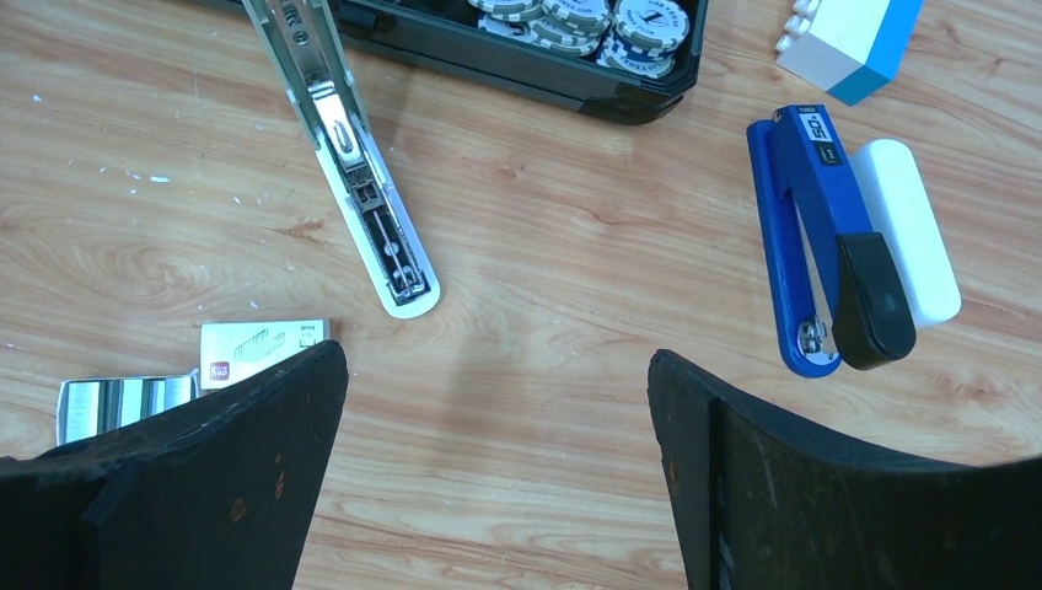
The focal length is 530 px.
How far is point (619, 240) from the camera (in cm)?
29.5
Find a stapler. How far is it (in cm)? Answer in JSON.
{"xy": [859, 264], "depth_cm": 25.4}
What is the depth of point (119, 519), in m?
0.064
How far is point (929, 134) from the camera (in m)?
0.338
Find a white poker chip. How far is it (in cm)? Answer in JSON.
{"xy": [653, 23], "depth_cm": 26.5}
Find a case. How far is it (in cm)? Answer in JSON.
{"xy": [414, 31], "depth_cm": 25.2}
